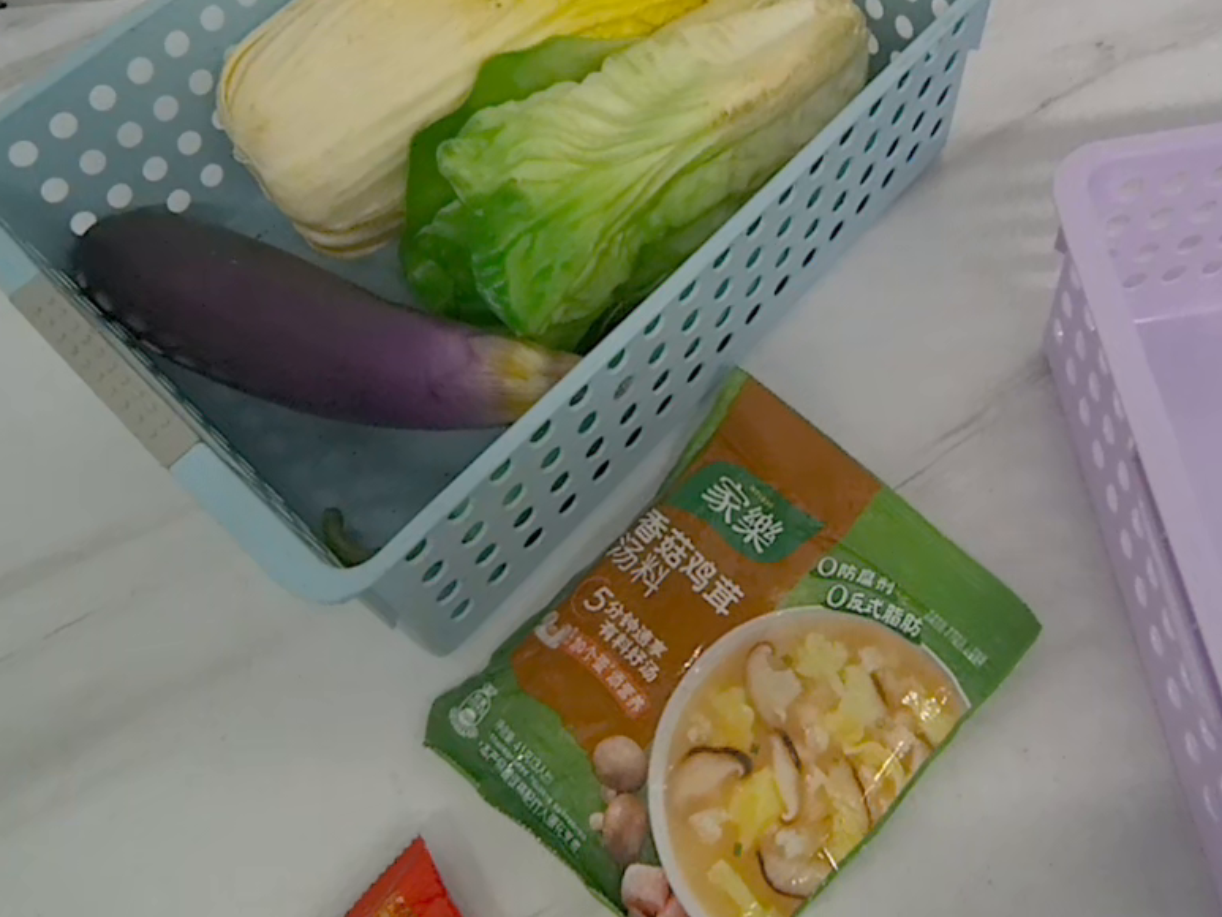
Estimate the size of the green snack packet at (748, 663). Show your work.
Real size ≈ 14.3 cm
Edge pixels: (575, 869), (893, 493)
Size in the image = √((893 − 575)² + (869 − 493)²) = 492 px
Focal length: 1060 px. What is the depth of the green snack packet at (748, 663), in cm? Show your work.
Distance from the camera = focal length × real size ÷ size in the image = 1060 × 14.3 ÷ 492 = 30.8 cm
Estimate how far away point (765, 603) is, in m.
0.330
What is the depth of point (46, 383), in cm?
38.4
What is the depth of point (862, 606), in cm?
32.9
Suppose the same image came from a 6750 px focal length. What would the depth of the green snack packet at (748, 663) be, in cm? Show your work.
Distance from the camera = focal length × real size ÷ size in the image = 6750 × 14.3 ÷ 492 = 196.2 cm
